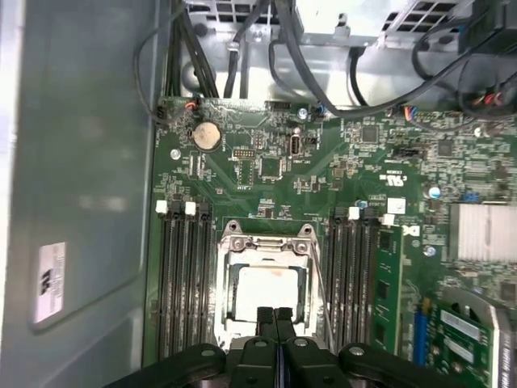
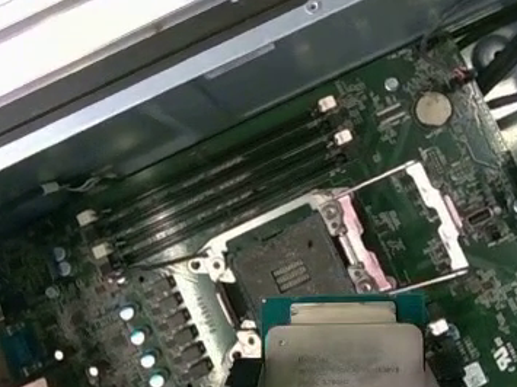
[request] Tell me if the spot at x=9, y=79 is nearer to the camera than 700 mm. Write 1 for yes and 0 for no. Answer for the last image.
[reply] 1
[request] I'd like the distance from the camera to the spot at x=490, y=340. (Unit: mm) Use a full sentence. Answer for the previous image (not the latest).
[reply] Seen from the camera, the spot at x=490, y=340 lies at a depth of 170 mm.
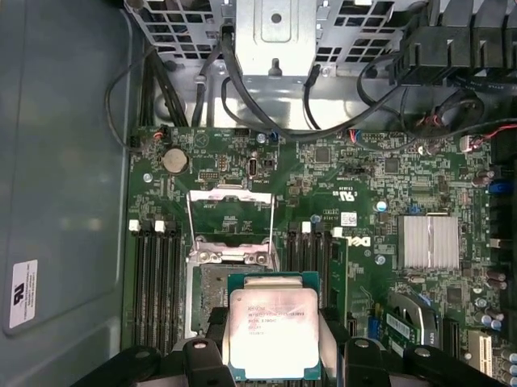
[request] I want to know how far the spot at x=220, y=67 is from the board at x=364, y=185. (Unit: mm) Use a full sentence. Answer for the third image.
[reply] The actual distance between the spot at x=220, y=67 and the board at x=364, y=185 is close to 162 mm.
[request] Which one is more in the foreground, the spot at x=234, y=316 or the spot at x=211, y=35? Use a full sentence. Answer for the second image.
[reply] In the depth comparison of the spot at x=234, y=316 and the spot at x=211, y=35, the closer one is the spot at x=211, y=35.
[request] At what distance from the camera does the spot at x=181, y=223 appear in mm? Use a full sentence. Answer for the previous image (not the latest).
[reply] From the look of it, the spot at x=181, y=223 is 337 mm from the camera.
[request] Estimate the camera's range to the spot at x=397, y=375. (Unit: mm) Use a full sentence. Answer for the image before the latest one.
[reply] The spot at x=397, y=375 lies at roughly 154 mm from the camera.
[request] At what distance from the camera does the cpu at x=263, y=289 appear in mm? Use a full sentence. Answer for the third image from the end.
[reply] The range from the camera to the cpu at x=263, y=289 is 231 mm.
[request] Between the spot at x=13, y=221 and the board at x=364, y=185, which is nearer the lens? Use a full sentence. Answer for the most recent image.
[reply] From the camera's viewpoint, the closer of the board at x=364, y=185 and the spot at x=13, y=221 is the spot at x=13, y=221.
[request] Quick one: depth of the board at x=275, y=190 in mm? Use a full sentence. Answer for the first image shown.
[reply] The camera is separated from the board at x=275, y=190 by 241 mm.
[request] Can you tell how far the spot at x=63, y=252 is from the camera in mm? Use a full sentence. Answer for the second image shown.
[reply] The distance between the lens and the spot at x=63, y=252 is 338 mm.
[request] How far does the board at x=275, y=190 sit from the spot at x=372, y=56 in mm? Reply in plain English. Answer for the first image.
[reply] Straight-line distance, the spot at x=372, y=56 to the board at x=275, y=190: 136 mm.
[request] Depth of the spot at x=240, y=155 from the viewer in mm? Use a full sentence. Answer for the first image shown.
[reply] The z-distance from the camera to the spot at x=240, y=155 is 242 mm.
